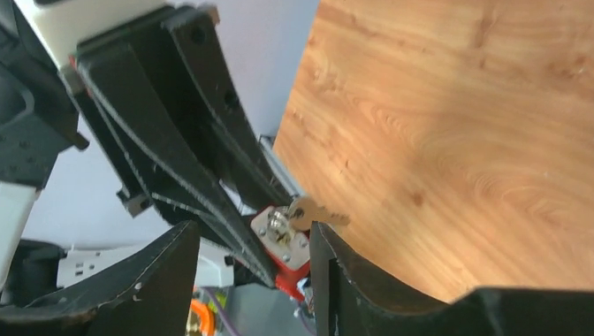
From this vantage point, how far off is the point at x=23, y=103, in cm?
approximately 23.0 cm
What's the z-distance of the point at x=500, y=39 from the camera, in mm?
approximately 348 mm
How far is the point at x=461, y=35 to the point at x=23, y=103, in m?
approximately 0.377 m
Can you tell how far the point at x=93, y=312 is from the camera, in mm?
approximately 59 mm
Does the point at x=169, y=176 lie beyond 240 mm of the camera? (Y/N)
N
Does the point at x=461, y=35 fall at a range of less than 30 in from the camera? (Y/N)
Y
